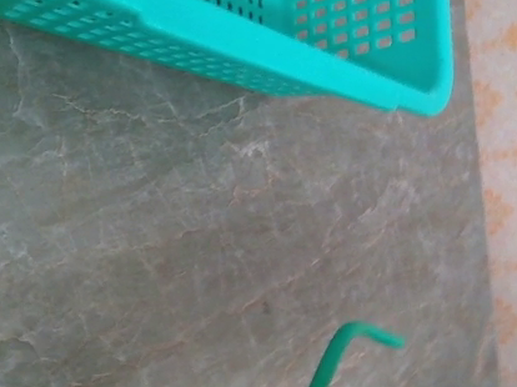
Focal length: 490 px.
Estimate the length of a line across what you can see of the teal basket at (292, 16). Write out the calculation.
Physical size ≈ 21.7 cm
Edges: (33, 26), (450, 26)
Apparent size = 450 - 33 = 417 px
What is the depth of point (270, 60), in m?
0.178
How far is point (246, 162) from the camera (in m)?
0.311
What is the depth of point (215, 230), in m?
0.290
